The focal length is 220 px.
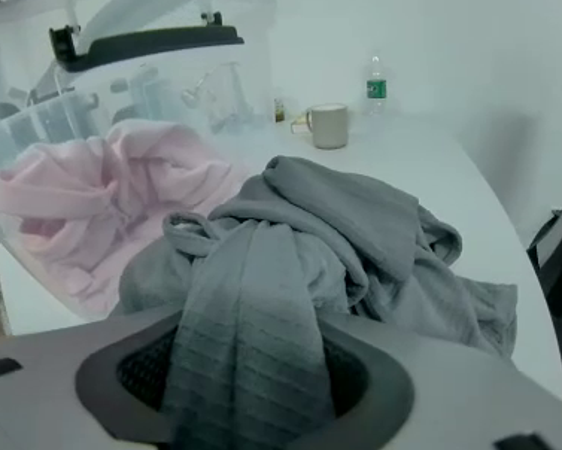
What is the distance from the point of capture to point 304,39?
2.131 ft

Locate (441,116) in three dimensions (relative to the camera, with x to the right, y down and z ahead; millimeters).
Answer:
(566, -352, 651)

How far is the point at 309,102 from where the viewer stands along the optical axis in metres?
0.793

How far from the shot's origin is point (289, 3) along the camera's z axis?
0.577 metres

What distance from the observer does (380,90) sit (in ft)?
2.032

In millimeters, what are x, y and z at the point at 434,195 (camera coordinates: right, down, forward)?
(234, -39, 313)

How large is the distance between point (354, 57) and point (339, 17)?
147mm

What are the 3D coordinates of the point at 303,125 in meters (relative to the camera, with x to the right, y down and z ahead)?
(0.072, -0.296, 0.637)

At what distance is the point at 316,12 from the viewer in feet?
1.890

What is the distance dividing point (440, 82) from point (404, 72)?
125mm

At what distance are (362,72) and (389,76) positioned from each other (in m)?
0.093

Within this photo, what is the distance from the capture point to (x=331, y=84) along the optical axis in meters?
0.724

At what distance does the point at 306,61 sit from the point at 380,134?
0.424 metres

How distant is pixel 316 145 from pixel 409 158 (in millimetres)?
210

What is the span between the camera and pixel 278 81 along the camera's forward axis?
780 mm

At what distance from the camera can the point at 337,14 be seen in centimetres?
56.1

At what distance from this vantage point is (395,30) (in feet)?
1.762
